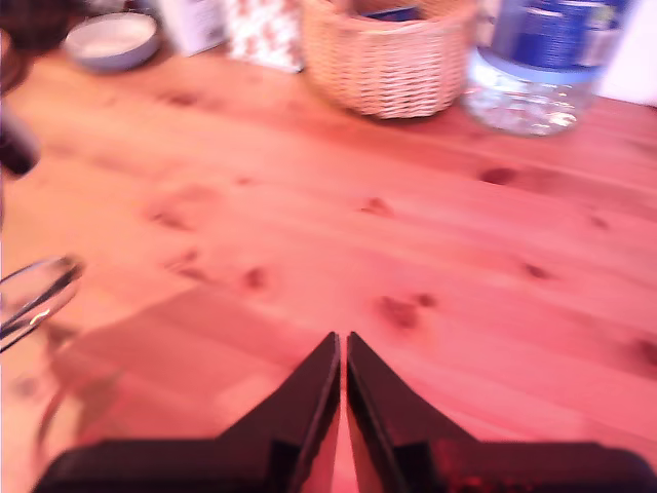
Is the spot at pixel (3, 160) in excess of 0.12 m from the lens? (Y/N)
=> Y.
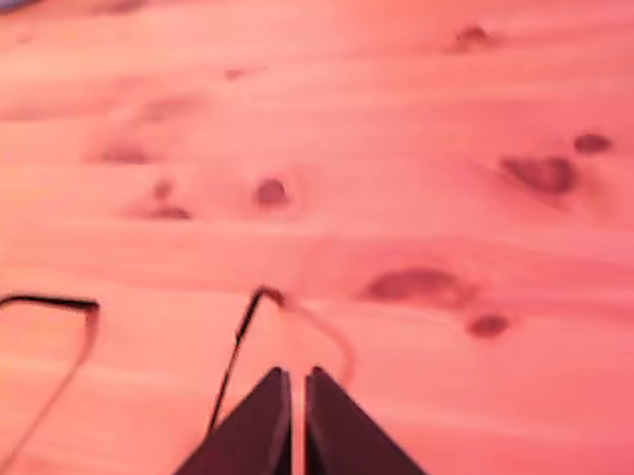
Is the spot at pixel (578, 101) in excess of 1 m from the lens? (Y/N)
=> N.
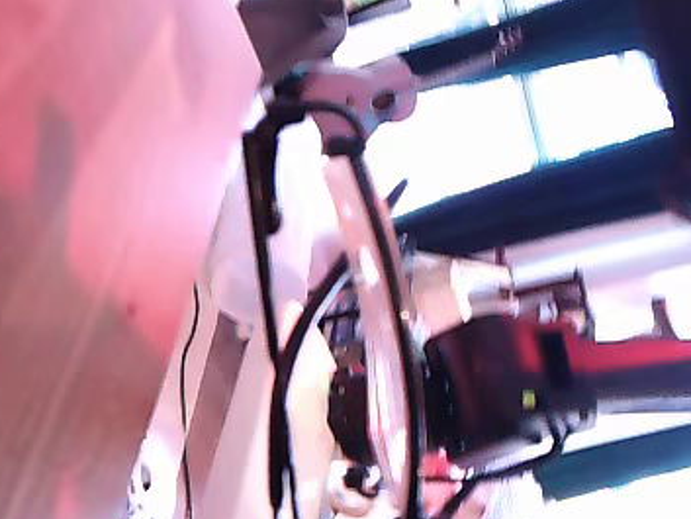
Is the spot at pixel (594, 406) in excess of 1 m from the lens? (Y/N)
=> N.
